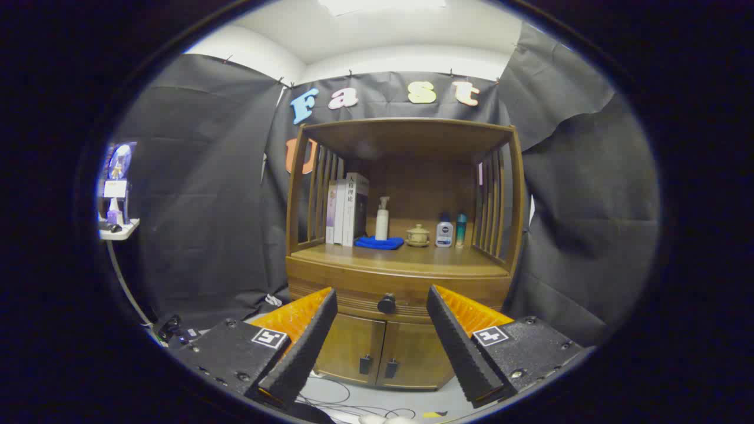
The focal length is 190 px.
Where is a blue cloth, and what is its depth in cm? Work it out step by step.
Position in the image: (386, 245)
Opposite edges: (354, 242), (402, 243)
Span in pixels = sqrt((402 - 354)^2 + (243 - 242)^2) = 48 px
Actual span ≈ 15.5 cm
Distance from the camera = focal length * actual span / span in pixels = 190 * 15.5 / 48 = 61.4 cm
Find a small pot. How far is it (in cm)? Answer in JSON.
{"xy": [417, 240], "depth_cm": 63.2}
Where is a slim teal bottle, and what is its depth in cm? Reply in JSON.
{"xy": [462, 217], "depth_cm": 64.3}
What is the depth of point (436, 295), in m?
0.125
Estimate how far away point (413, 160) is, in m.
0.694
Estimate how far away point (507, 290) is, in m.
0.318
